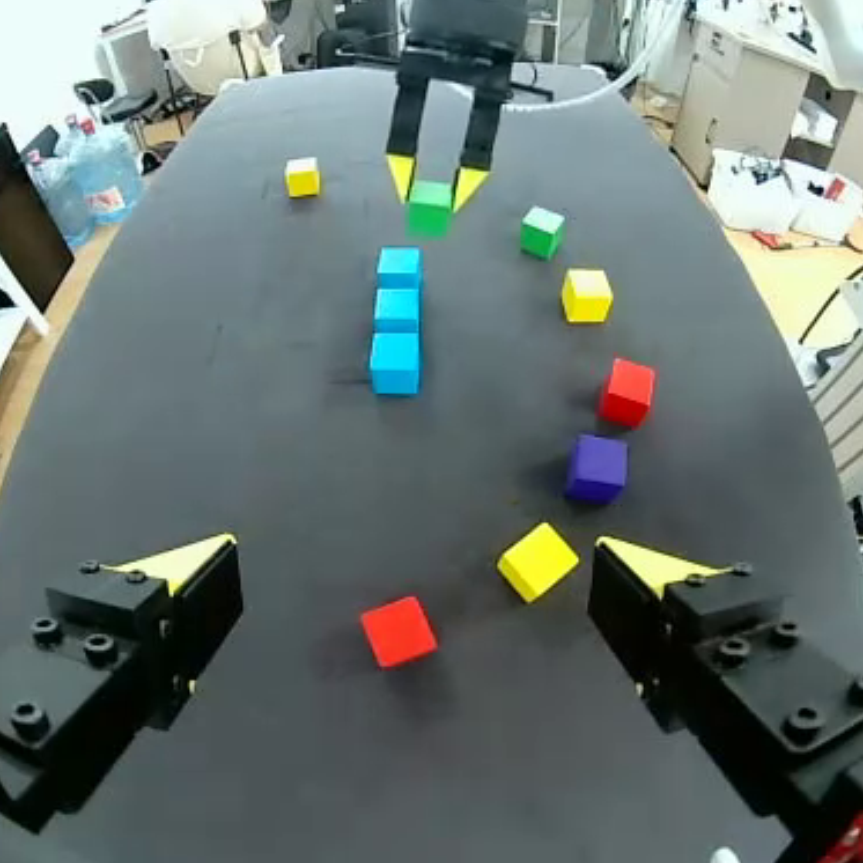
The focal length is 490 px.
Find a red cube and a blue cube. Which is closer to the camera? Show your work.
Red cube: at (399, 632), depth ≈ 21.7 cm
Blue cube: at (394, 350), depth ≈ 32.2 cm
Comparison: 21.7 < 32.2
Closer to the camera: red cube
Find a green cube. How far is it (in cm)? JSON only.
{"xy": [542, 227], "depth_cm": 39.4}
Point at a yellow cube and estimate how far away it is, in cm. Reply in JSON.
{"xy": [537, 558], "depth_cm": 23.6}
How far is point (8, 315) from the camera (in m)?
1.32
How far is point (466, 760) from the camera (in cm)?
19.5
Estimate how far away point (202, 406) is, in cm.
33.7
